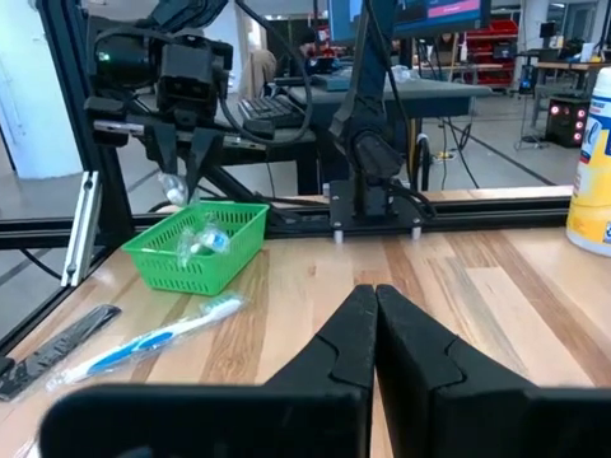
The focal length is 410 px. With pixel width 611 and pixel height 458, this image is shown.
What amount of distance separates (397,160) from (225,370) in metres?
0.34

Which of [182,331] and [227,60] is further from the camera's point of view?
[227,60]

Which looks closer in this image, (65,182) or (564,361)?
(564,361)

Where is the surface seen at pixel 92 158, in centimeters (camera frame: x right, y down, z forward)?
(-27.0, -9.0, 54.6)

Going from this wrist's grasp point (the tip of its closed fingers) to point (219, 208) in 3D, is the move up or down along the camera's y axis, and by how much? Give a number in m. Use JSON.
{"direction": "up", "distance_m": 0.047}

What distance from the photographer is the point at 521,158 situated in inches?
148.39

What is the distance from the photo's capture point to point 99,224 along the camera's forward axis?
579mm

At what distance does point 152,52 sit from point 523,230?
20.21 inches

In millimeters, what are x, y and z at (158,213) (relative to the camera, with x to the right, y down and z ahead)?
(-226, -25, 658)

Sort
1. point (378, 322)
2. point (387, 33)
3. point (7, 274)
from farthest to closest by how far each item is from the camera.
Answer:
point (7, 274) → point (387, 33) → point (378, 322)

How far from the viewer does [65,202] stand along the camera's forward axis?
10.690 feet

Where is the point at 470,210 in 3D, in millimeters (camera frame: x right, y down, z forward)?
(250, -28, 611)

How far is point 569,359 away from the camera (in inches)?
12.80

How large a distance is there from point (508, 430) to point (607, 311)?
44.0 centimetres

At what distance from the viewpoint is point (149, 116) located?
0.42 m

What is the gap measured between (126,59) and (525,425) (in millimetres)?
502

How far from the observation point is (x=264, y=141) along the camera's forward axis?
0.45 metres

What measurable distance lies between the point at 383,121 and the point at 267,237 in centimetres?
22.2

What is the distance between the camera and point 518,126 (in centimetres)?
459.2

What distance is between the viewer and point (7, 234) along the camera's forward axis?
628mm

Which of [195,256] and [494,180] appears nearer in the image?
[195,256]

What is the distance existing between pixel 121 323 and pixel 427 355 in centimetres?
41.5

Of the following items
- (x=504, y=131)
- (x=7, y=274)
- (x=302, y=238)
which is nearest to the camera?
(x=302, y=238)

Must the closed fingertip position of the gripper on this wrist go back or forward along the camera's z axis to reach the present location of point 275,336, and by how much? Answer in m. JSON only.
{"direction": "forward", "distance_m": 0.278}

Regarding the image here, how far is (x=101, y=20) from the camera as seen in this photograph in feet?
1.48

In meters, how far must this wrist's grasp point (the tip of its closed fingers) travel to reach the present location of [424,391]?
0.05

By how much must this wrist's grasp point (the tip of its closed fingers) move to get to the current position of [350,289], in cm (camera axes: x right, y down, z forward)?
(3.2, 4.7, 34.4)
